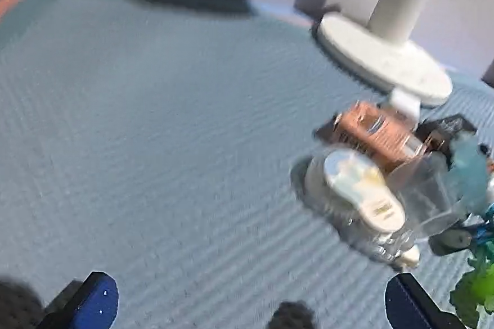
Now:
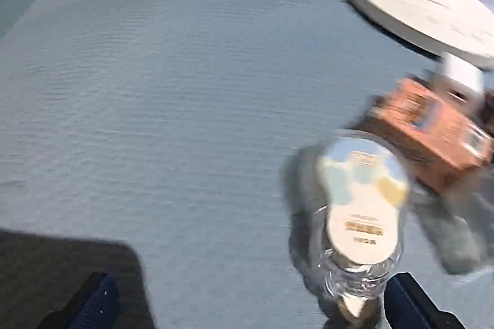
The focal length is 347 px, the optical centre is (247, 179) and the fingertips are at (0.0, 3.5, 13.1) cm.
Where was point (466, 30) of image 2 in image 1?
[415, 74]
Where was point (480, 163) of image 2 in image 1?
[414, 159]
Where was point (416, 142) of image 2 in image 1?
[365, 140]
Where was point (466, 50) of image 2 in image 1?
[413, 89]
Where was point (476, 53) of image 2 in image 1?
[421, 92]
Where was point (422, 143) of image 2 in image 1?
[370, 141]
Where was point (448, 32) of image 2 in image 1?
[399, 74]
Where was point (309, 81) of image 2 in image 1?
[286, 99]
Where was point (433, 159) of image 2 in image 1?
[377, 153]
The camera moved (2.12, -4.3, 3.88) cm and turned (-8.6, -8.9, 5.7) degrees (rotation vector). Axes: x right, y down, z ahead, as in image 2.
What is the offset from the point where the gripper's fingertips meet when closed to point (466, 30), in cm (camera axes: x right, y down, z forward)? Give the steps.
Same point in image 1: (415, 74)
Lens distortion: too large to triangulate
Depth by eye ≈ 21.3 cm
Right of the camera ≈ 17.1 cm
Down from the camera ≈ -11.7 cm
From the fingertips = (right, down, depth) − fingertips = (17.1, -11.7, 21.3) − (0.0, 3.5, 13.1) = (17.1, -15.2, 8.2) cm
Between the fingers? no
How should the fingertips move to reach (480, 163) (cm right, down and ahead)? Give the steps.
Same point in image 1: (414, 159)
Lens distortion: large, but it has little effect on this depth
Without the rotation = (414, 159) rotated by (8.6, 8.9, -5.7) degrees = (486, 80)
Parallax in y = 80 − 163 = -83 px
Pixels from centre = 80 − 179 = -99 px
Depth = (focal length × move down − pixels from centre × move ahead) / parallax = (347 × (-4.3) − (-99) × 3.88) / (-83) = (-1492.1 − (-384.12)) / (-83) = -1107.98 / (-83) = 13.3 cm
Right of the camera ≈ 10.7 cm
Down from the camera ≈ -0.7 cm
From the fingertips = (right, down, depth) − fingertips = (10.7, -0.7, 13.3) − (0.0, 3.5, 13.1) = (10.7, -4.2, 0.2) cm
Between the fingers? no
